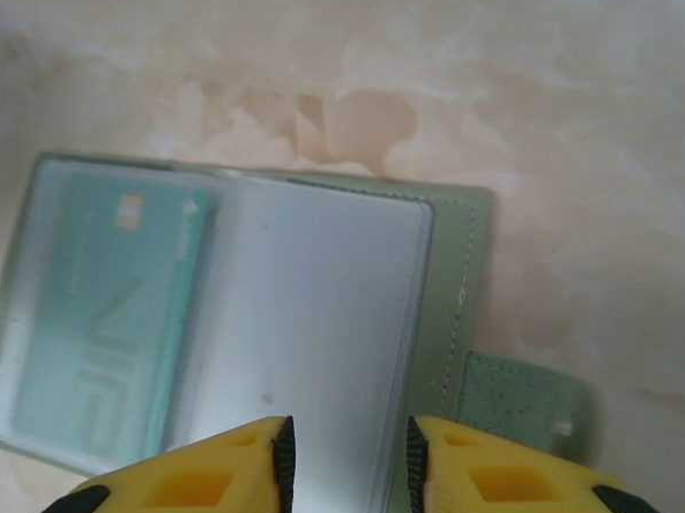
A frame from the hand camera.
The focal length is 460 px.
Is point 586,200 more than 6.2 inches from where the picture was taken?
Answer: No
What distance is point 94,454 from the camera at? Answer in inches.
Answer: About 5 inches
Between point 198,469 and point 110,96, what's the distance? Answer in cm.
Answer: About 15 centimetres
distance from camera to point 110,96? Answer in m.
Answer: About 0.17 metres
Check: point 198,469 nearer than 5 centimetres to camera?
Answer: No
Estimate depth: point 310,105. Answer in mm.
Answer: About 144 millimetres
